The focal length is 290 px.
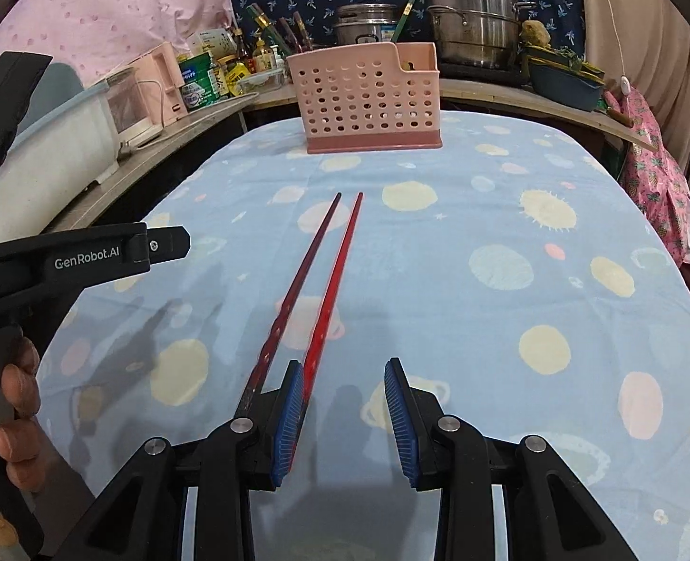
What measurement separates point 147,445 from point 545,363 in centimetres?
18.6

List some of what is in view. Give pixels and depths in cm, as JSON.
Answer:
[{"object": "pink perforated utensil holder", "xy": [368, 103], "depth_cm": 32.0}]

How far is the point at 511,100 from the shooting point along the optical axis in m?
0.48

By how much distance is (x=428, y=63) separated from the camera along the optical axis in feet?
1.01

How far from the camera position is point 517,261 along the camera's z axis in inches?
7.51

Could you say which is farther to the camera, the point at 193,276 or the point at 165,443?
the point at 193,276

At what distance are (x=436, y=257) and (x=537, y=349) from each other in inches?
3.81

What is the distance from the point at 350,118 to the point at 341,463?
1.209 feet

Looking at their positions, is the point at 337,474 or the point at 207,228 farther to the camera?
the point at 207,228

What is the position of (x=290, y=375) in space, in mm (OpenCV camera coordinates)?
(-20, 35, 104)

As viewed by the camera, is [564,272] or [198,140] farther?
[198,140]

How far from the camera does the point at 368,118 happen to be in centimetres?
33.7

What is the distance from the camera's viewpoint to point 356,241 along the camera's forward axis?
0.757 feet

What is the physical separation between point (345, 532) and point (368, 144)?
0.40 meters

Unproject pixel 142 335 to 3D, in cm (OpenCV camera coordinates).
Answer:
(-16.5, 4.2, 19.7)

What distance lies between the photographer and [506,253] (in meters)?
0.20

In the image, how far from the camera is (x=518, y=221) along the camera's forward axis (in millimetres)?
221

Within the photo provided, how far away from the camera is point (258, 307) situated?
0.651 ft
